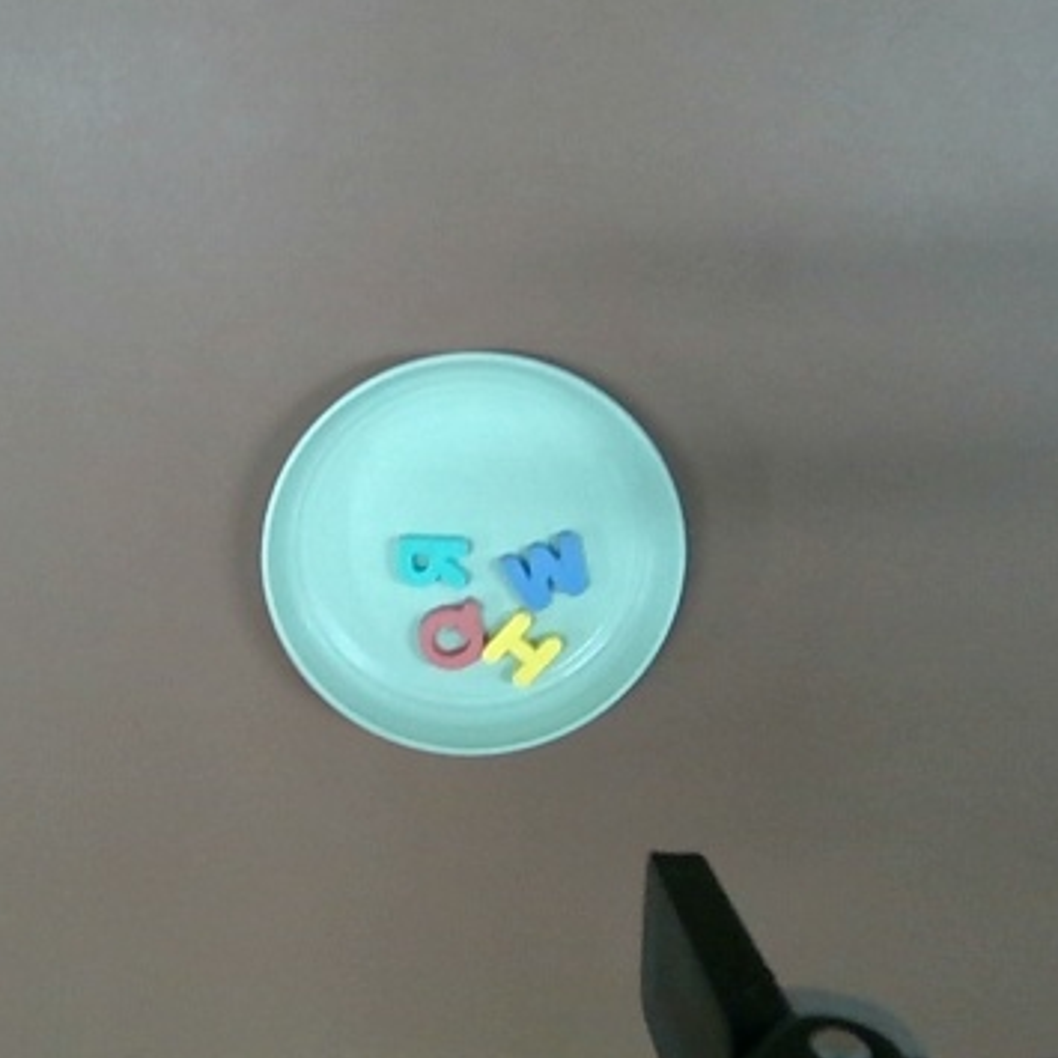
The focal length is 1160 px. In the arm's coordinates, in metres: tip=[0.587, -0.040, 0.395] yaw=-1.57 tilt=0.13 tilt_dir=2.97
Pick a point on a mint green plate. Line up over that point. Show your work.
Mint green plate: pixel (493, 448)
Going straight down, the gripper lands at: (375, 422)
Error right in the picture ≈ 0.056 m
Error up in the picture ≈ -0.014 m
Picture right, in the arm's axes = (cos(yaw), sin(yaw)) = (cos(-1.57), sin(-1.57)) = (0.001, -1.000)
Picture up, in the arm's axes = (-sin(yaw), cos(yaw)) = (1.000, 0.001)
Move = error right × picture right + error up × picture up = 0.056 × (0.001, -1.000) + (-0.014) × (1.000, 0.001) = (-0.014, -0.056) m
New position = tip + move = (0.587, -0.040) + (-0.014, -0.056) = (0.573, -0.096) m
Length of the move = √((-0.014)² + (-0.056)²) = 0.058 m
Lined up before moving (within 0.02 m)? 0.058 ≥ 0.02, so no
